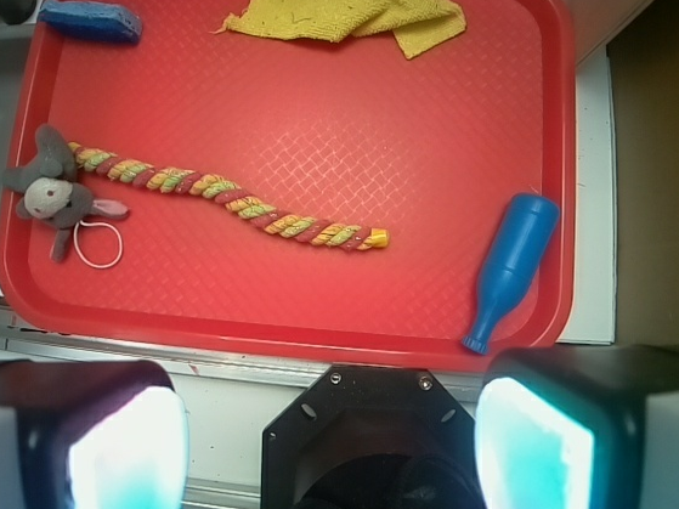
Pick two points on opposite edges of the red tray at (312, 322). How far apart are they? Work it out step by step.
Physical span ≈ 41.7 cm
Edges: (14, 128), (572, 173)
Span in the image = √((572 - 14)² + (173 - 128)²) = 560 px
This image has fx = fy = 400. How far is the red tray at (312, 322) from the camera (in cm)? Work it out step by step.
Distance = focal length × physical span / span in the image = 400 × 41.7 / 560 = 29.8 cm
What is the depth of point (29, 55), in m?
0.30
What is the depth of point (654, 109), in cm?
24.6
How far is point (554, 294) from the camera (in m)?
0.26
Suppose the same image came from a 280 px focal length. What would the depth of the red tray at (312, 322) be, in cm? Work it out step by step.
Distance = focal length × physical span / span in the image = 280 × 41.7 / 560 = 20.9 cm
